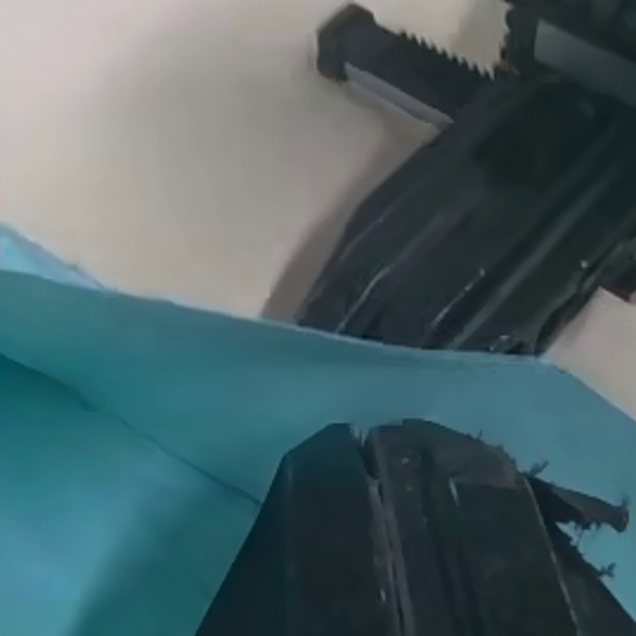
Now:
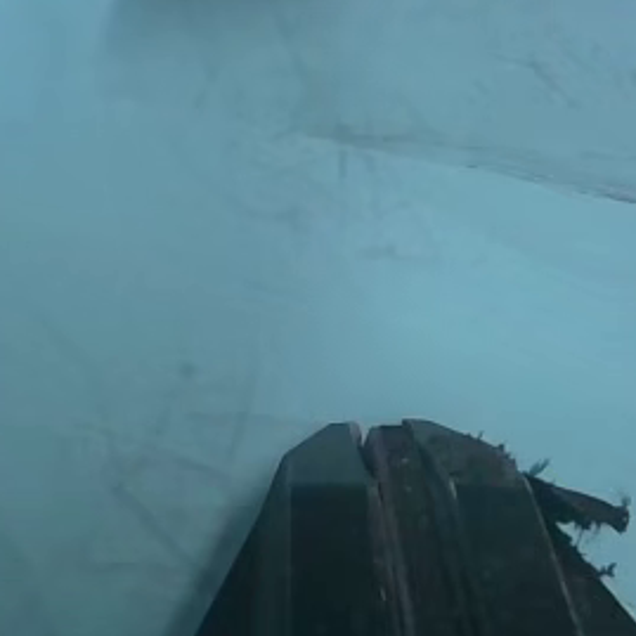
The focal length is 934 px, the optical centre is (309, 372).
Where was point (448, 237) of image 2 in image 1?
hidden
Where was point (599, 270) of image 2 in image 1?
hidden
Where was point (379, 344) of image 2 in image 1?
hidden
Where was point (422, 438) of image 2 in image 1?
on the gripper
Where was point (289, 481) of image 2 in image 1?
on the gripper
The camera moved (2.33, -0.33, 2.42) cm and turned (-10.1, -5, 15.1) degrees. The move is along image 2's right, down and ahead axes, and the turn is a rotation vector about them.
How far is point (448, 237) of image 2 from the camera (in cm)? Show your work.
Match in image 1: hidden, so can't triangulate
Depth ≈ 11.4 cm
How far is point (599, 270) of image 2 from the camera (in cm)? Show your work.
Match in image 1: hidden, so can't triangulate
Depth ≈ 11.4 cm
